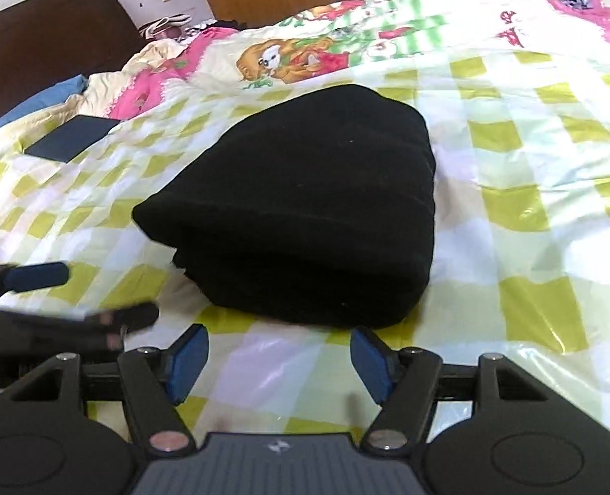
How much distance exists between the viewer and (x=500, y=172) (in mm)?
303

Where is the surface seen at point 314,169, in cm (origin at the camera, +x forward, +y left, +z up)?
(27.1, -0.7, 5.8)

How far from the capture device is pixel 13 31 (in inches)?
32.20

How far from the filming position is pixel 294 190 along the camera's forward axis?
253 mm

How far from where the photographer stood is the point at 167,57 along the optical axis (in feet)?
4.04

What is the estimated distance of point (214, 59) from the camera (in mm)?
952

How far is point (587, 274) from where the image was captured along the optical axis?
0.19m

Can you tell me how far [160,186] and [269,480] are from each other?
0.46 m

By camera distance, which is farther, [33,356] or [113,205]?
[113,205]

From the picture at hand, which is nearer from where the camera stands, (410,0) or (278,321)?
(278,321)

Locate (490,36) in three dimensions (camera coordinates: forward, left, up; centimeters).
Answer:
(55.8, -36.2, 40.1)

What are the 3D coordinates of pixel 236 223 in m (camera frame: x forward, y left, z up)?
(0.233, 0.043, 0.015)

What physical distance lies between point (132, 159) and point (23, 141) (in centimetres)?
43.8

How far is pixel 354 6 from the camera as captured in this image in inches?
38.61

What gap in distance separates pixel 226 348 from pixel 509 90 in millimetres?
458

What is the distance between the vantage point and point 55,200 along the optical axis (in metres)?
0.55

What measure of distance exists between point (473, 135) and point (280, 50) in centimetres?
59.3

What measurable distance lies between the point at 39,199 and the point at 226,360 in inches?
22.71

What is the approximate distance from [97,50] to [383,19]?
3.608 feet

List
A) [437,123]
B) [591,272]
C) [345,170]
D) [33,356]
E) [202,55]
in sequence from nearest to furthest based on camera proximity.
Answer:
[33,356] → [591,272] → [345,170] → [437,123] → [202,55]

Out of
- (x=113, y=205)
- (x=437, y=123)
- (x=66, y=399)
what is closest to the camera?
(x=66, y=399)

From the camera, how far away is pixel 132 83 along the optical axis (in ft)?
3.09
